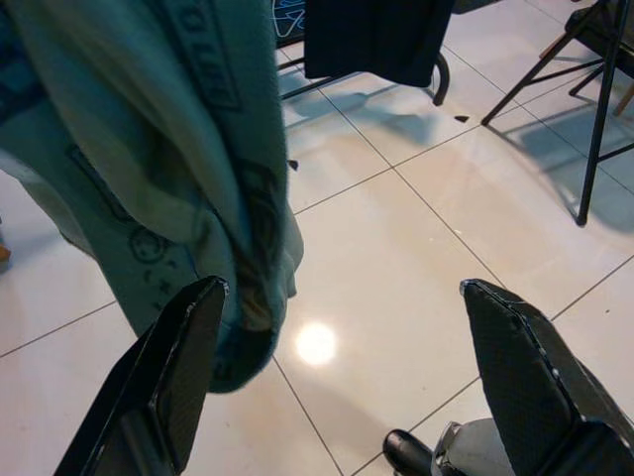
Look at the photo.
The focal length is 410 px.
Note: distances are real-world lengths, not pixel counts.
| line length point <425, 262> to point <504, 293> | 857 mm. |
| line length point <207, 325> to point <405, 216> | 933 mm. |
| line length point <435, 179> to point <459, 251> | 217 mm. |
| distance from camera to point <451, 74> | 1308 mm. |
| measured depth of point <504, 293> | 98 mm. |
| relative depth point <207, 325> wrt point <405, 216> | -900 mm. |
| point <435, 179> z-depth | 1064 mm. |
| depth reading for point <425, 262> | 931 mm. |
